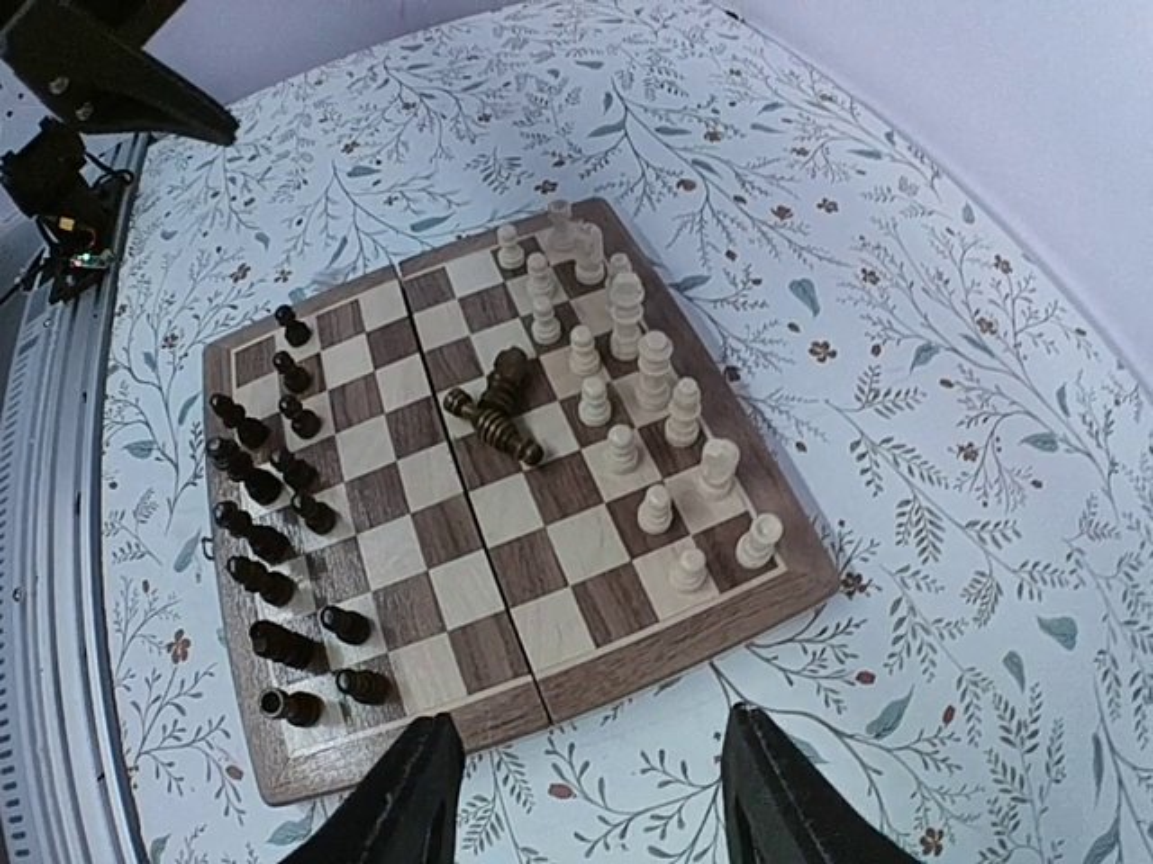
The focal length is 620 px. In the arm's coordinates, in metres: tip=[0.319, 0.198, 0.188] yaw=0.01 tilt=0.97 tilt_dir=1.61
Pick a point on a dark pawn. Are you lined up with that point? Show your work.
Dark pawn: pixel (346, 625)
Where the gripper would land if lowered straight down: (606, 748)
Offset right in the picture: about -0.109 m
Offset up in the picture: about 0.049 m
Picture right, in the arm's axes = (cos(yaw), sin(yaw)) = (cos(0.01), sin(0.01)) = (1.000, 0.010)
Picture up, in the arm's axes = (-sin(yaw), cos(yaw)) = (-0.010, 1.000)
Move = offset right * picture right + offset up * picture up = -0.109 * (1.000, 0.010) + 0.049 * (-0.010, 1.000) = (-0.109, 0.048) m
Goal = tip + move = (0.319, 0.198) + (-0.109, 0.048) = (0.210, 0.246) m
Distance to move = sqrt((-0.109)^2 + 0.048^2) = 0.119 m
Lined up (within 0.02 m)? 0.119 >= 0.02, so no
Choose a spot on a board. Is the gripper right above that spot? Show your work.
Board: pixel (514, 593)
Where the gripper would land if lowered straight down: (606, 748)
Offset right in the picture: about -0.038 m
Offset up in the picture: about 0.068 m
Picture right, in the arm's axes = (cos(yaw), sin(yaw)) = (cos(0.01), sin(0.01)) = (1.000, 0.010)
Picture up, in the arm's axes = (-sin(yaw), cos(yaw)) = (-0.010, 1.000)
Move = offset right * picture right + offset up * picture up = -0.038 * (1.000, 0.010) + 0.068 * (-0.010, 1.000) = (-0.039, 0.068) m
Goal = tip + move = (0.319, 0.198) + (-0.039, 0.068) = (0.280, 0.266) m
Distance to move = sqrt((-0.039)^2 + 0.068^2) = 0.078 m
Lined up (within 0.02 m)? 0.078 >= 0.02, so no
